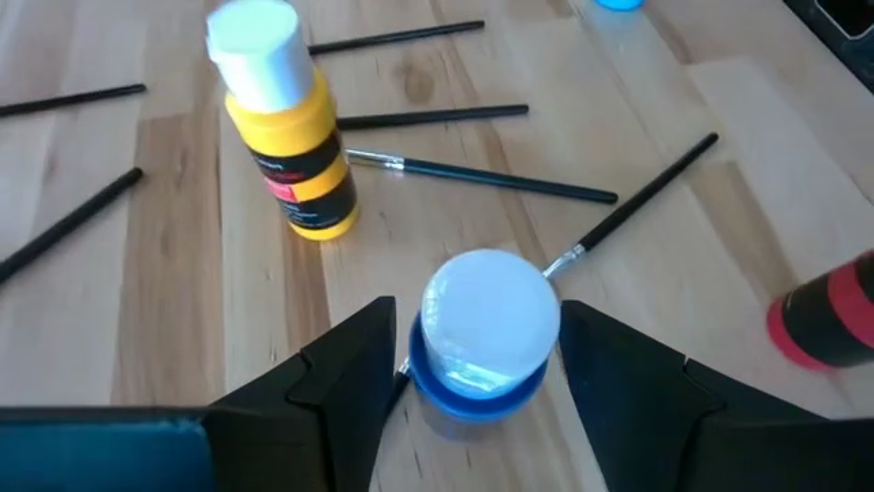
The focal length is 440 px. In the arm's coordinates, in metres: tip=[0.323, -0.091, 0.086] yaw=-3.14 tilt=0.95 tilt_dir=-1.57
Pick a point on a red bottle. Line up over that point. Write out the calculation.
Red bottle: at (826, 315)
Spot straight below the gripper: (480, 326)
Offset right in the picture ≈ 0.127 m
Offset up in the picture ≈ 0.023 m
Picture right, in the arm's axes = (cos(yaw), sin(yaw)) = (cos(-3.14), sin(-3.14)) = (-1.000, -0.002)
Picture up, in the arm's axes = (-sin(yaw), cos(yaw)) = (0.002, -1.000)
Move = offset right × picture right + offset up × picture up = 0.127 × (-1.000, -0.002) + 0.023 × (0.002, -1.000) = (-0.127, -0.023) m
New position = tip + move = (0.323, -0.091) + (-0.127, -0.023) = (0.196, -0.114) m
Distance to move = √((-0.127)² + (-0.023)²) = 0.129 m
Lined up to begin with (within 0.02 m)? 0.129 ≥ 0.02, so no
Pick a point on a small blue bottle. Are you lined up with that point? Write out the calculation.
Small blue bottle: at (486, 340)
Spot straight below the gripper: (480, 326)
Offset right in the picture ≈ -0.002 m
Offset up in the picture ≈ -0.013 m
Picture right, in the arm's axes = (cos(yaw), sin(yaw)) = (cos(-3.14), sin(-3.14)) = (-1.000, -0.002)
Picture up, in the arm's axes = (-sin(yaw), cos(yaw)) = (0.002, -1.000)
Move = offset right × picture right + offset up × picture up = -0.002 × (-1.000, -0.002) + (-0.013) × (0.002, -1.000) = (0.002, 0.013) m
New position = tip + move = (0.323, -0.091) + (0.002, 0.013) = (0.325, -0.078) m
Distance to move = √(0.002² + 0.013²) = 0.013 m
Lined up (within 0.02 m)? 0.013 < 0.02, so yes
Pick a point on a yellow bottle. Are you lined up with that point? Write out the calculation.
Yellow bottle: at (295, 130)
Spot straight below the gripper: (480, 326)
Offset right in the picture ≈ -0.057 m
Offset up in the picture ≈ 0.065 m
Picture right, in the arm's axes = (cos(yaw), sin(yaw)) = (cos(-3.14), sin(-3.14)) = (-1.000, -0.002)
Picture up, in the arm's axes = (-sin(yaw), cos(yaw)) = (0.002, -1.000)
Move = offset right × picture right + offset up × picture up = -0.057 × (-1.000, -0.002) + 0.065 × (0.002, -1.000) = (0.057, -0.065) m
New position = tip + move = (0.323, -0.091) + (0.057, -0.065) = (0.380, -0.156) m
Distance to move = √(0.057² + (-0.065)²) = 0.086 m
Lined up (within 0.02 m)? 0.086 ≥ 0.02, so no
